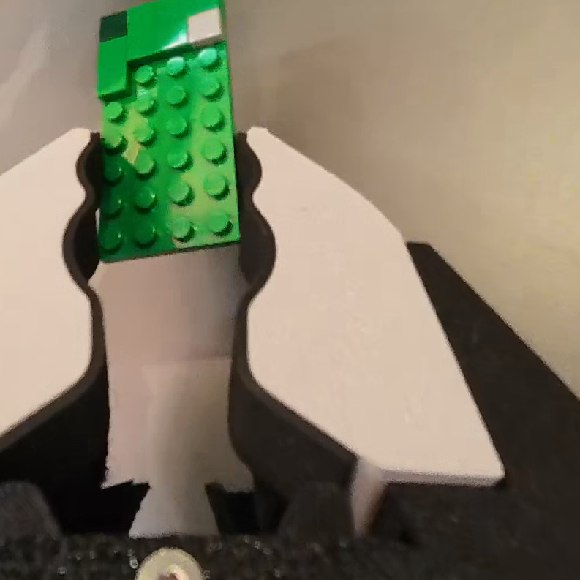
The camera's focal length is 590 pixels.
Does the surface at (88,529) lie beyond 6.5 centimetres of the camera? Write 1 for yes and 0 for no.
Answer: 1
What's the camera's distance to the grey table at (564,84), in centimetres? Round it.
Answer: I'd say 15 centimetres.
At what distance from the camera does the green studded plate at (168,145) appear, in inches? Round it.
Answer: I'd say 5 inches.
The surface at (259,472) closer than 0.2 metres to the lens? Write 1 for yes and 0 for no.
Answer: 1
